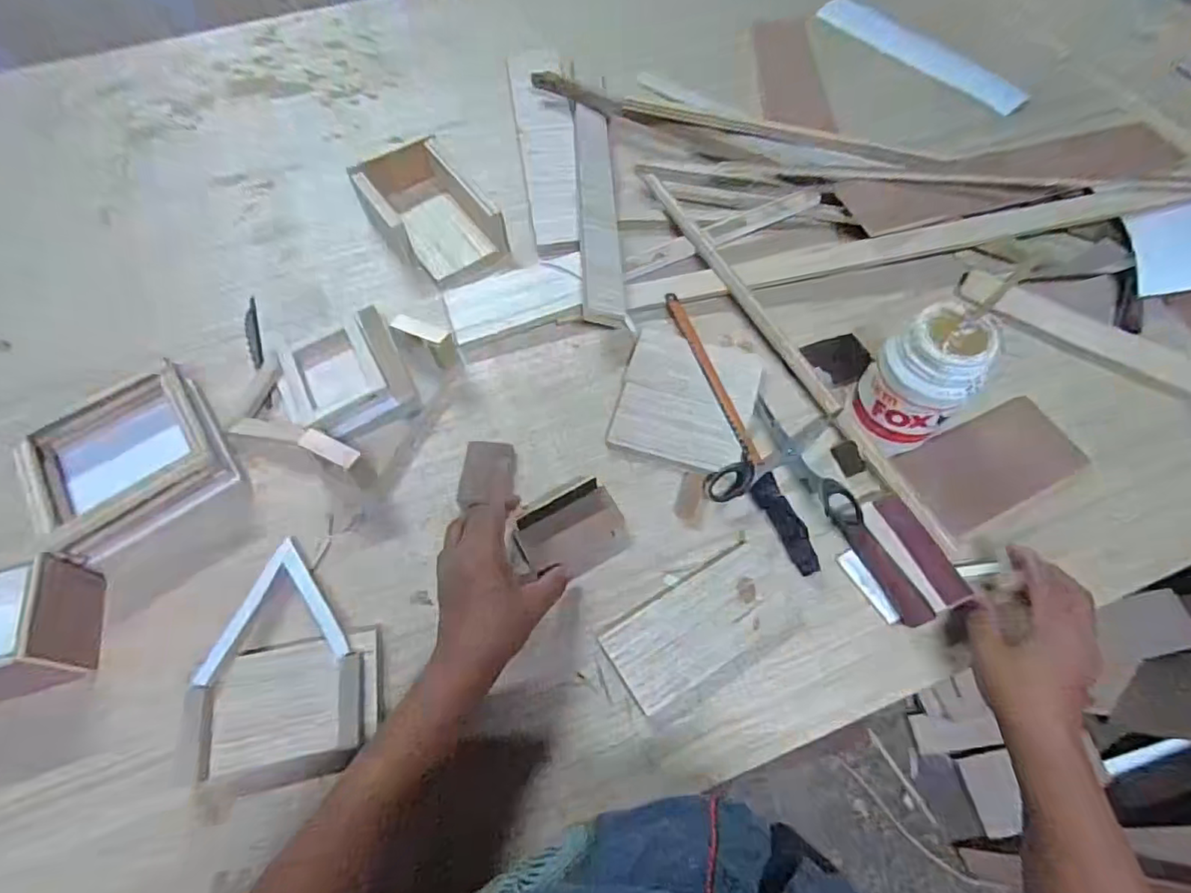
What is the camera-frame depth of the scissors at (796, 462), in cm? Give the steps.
Edges: (704, 483), (862, 513)
Real size across the view ~ 14.7 cm
Size in pixels = sqrt((862 - 704)**2 + (513 - 483)**2) = 161 px
Focal length ~ 570 px
Distance from the camera = focal length * real size / size in pixels = 570 * 14.7 / 161 = 52.0 cm
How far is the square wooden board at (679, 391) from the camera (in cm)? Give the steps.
Edges: (622, 377), (752, 416)
Real size across the view ~ 13.3 cm
Size in pixels = sqrt((752 - 622)**2 + (416 - 377)**2) = 136 px
Distance from the camera = focal length * real size / size in pixels = 570 * 13.3 / 136 = 55.7 cm
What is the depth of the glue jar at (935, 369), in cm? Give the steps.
Edges: (987, 313), (869, 434)
Real size across the view ~ 14.5 cm
Size in pixels = sqrt((987 - 869)**2 + (434 - 313)**2) = 169 px
Distance from the camera = focal length * real size / size in pixels = 570 * 14.5 / 169 = 48.9 cm
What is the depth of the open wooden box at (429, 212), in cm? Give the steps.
Edges: (376, 156), (487, 275)
Real size across the view ~ 18.7 cm
Size in pixels = sqrt((487 - 376)**2 + (275 - 156)**2) = 163 px
Distance from the camera = focal length * real size / size in pixels = 570 * 18.7 / 163 = 65.4 cm
